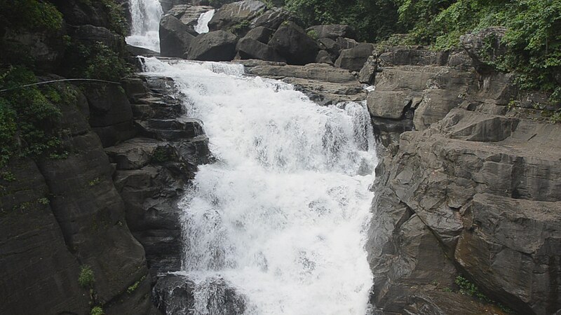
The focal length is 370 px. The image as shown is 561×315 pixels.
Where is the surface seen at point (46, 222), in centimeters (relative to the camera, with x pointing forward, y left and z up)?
(782, 500, -140)

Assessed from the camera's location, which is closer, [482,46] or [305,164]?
[482,46]

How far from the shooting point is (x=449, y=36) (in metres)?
15.8

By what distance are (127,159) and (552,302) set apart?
439 inches

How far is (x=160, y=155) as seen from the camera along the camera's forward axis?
11766 millimetres

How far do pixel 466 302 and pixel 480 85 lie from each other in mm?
6657

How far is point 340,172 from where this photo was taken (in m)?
14.7

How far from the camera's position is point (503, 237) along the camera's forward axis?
26.5ft

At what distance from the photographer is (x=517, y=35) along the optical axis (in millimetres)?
9875

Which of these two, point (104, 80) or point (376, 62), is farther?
point (376, 62)

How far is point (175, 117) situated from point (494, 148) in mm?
10674

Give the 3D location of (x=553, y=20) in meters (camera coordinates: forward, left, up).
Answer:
(9.06, -6.76, 3.39)

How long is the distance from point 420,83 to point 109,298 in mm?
13358

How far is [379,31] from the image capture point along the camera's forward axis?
86.6 ft

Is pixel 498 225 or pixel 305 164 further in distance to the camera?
pixel 305 164

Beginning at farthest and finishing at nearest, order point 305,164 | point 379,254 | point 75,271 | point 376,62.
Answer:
1. point 376,62
2. point 305,164
3. point 379,254
4. point 75,271

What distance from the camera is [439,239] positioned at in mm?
9320

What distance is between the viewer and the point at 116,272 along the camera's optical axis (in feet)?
29.1

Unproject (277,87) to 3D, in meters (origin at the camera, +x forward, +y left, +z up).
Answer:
(17.36, 0.15, 3.31)

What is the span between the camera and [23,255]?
24.0 ft

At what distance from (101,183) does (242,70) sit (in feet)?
41.5

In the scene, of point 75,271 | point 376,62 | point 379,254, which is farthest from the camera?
point 376,62

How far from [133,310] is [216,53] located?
64.0ft
